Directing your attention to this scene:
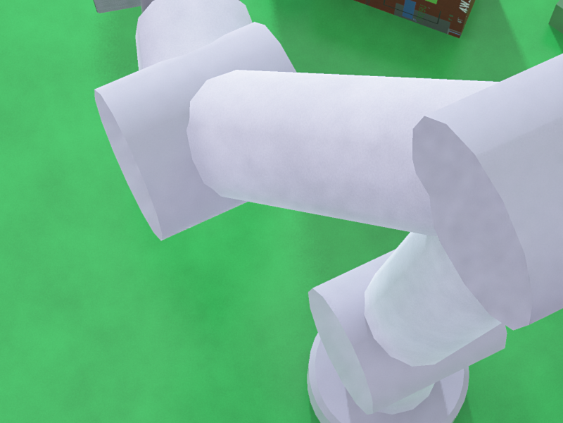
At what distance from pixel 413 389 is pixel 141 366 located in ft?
0.74

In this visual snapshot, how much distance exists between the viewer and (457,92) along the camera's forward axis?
490 millimetres

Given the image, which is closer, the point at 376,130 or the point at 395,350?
the point at 376,130

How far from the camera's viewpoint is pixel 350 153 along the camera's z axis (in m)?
0.52

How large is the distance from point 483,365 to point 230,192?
13.87 inches

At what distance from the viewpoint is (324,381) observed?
0.86m

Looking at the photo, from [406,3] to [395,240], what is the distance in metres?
0.19

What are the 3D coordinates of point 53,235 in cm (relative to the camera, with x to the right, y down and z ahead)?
(-16.3, 1.7, 93.5)

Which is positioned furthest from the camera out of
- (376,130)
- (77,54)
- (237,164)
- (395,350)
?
(77,54)

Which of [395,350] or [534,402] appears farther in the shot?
[534,402]

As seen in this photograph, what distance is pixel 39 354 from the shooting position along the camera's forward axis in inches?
35.46

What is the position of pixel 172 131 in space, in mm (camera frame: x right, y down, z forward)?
(-51, -38, 614)

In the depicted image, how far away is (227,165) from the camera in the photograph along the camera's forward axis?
1.944ft

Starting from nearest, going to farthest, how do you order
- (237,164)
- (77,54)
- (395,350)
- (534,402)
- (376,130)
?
(376,130)
(237,164)
(395,350)
(534,402)
(77,54)

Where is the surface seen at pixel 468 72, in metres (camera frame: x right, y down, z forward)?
(0.142, -0.106, 0.994)

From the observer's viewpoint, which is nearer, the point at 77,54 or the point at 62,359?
the point at 62,359

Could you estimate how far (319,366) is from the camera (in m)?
0.86

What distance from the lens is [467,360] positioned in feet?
2.48

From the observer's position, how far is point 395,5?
99.9 cm

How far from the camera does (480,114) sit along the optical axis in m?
0.43

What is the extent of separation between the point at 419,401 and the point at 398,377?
11.5 cm

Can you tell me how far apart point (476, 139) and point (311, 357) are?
0.46 m

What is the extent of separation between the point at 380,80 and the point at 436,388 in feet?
1.22
